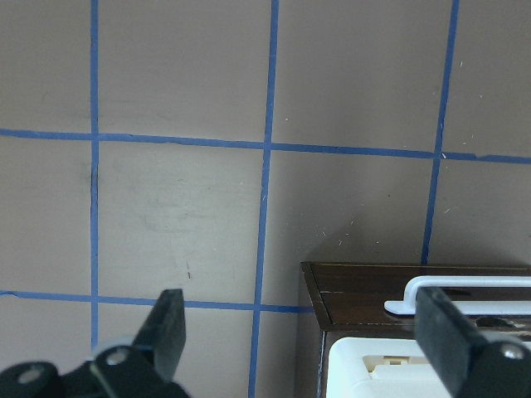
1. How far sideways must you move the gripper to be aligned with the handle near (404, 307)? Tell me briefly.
Approximately 122 millimeters right.
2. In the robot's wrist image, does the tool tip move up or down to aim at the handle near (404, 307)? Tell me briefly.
Down, in the camera frame.
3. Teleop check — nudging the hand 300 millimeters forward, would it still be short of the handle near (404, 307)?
no
